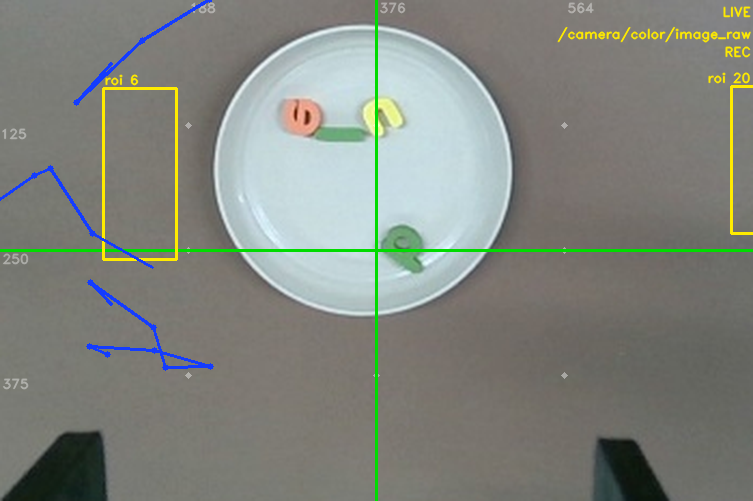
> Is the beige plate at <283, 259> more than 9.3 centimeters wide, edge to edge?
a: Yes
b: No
a
